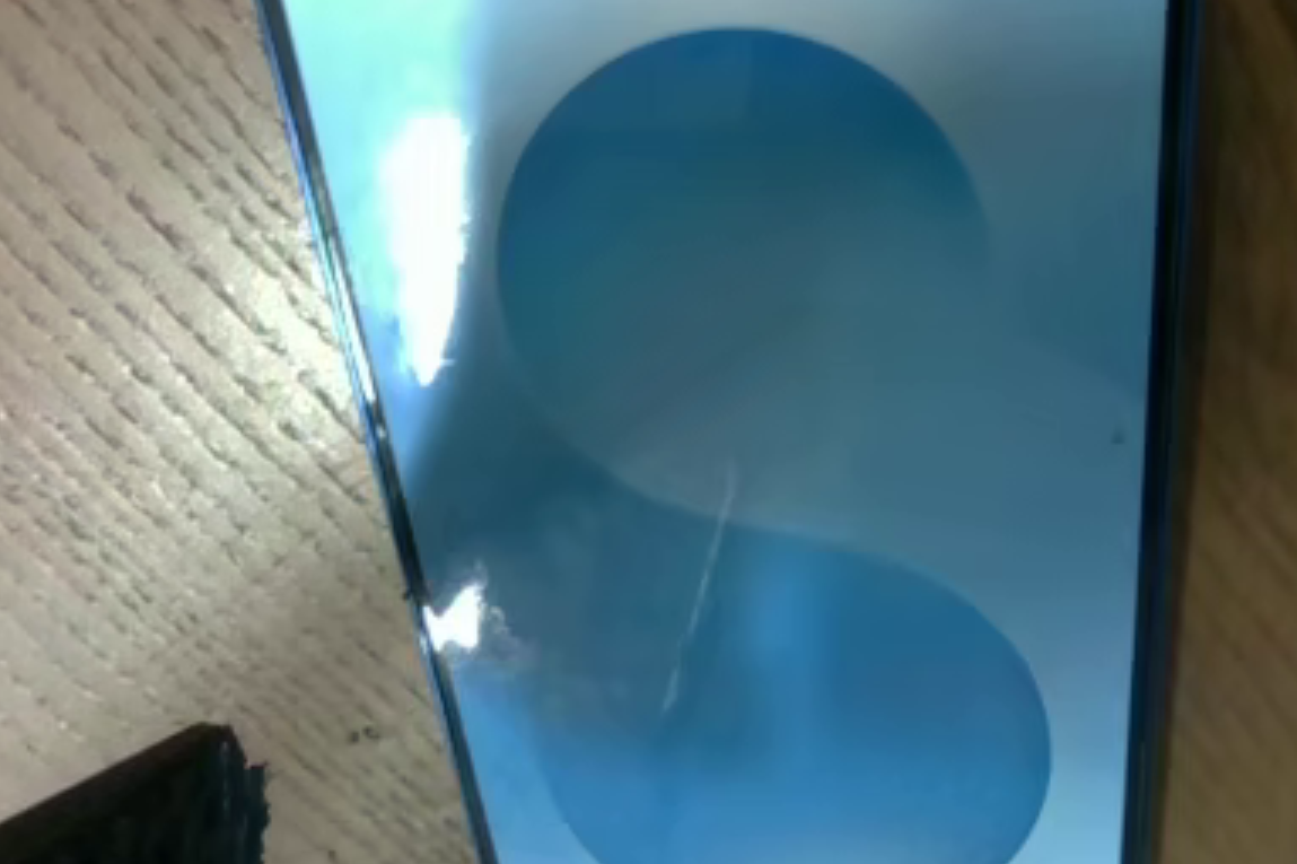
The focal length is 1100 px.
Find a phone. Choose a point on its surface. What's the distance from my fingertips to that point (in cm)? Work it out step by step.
Where the fingertips would meet: at (783, 794), depth: about 9.5 cm
Phone: at (736, 52), depth: about 9.1 cm
Forward = object depth - fingertip depth = 9.1 - 9.5 = -0.4 cm
Right of the fingertips: about -0.4 cm
Down from the fingertips: about -6.3 cm
Total distance = sqrt(forward^2 + right^2 + down^2) = sqrt((-0.4)^2 + (-0.4)^2 + (-6.3)^2) = 6.3 cm
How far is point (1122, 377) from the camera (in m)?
0.101
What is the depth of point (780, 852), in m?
0.126
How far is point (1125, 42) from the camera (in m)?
0.090
